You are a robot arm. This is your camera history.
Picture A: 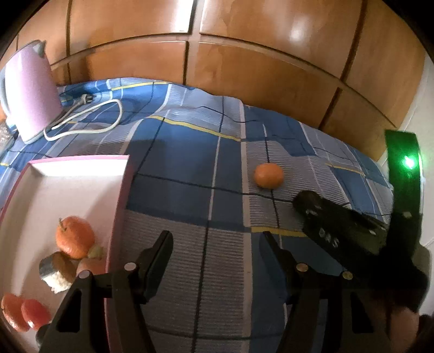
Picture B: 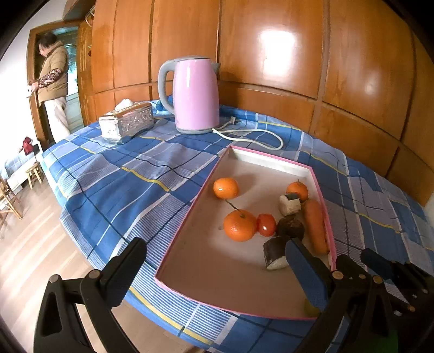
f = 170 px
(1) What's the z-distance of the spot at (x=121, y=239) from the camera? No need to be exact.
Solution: 0.19 m
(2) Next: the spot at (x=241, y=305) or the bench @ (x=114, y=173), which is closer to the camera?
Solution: the spot at (x=241, y=305)
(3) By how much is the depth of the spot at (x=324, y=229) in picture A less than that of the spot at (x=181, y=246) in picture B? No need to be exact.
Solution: 0.08 m
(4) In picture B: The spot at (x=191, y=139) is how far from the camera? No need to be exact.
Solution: 0.45 m
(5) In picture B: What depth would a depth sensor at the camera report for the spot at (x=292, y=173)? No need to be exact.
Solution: 0.33 m
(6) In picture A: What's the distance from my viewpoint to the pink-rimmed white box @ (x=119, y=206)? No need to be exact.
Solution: 0.13 m
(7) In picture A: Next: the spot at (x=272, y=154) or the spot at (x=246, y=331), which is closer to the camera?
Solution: the spot at (x=246, y=331)
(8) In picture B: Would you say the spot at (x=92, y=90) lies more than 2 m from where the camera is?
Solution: no
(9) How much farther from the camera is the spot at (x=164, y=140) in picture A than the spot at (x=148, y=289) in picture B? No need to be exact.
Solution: 0.07 m
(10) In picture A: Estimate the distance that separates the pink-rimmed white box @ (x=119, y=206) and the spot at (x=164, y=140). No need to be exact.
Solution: 0.13 m
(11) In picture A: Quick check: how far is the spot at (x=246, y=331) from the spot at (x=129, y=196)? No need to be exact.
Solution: 0.17 m
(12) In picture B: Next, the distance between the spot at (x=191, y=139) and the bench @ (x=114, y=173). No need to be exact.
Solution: 0.23 m
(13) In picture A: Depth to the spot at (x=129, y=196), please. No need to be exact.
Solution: 0.16 m
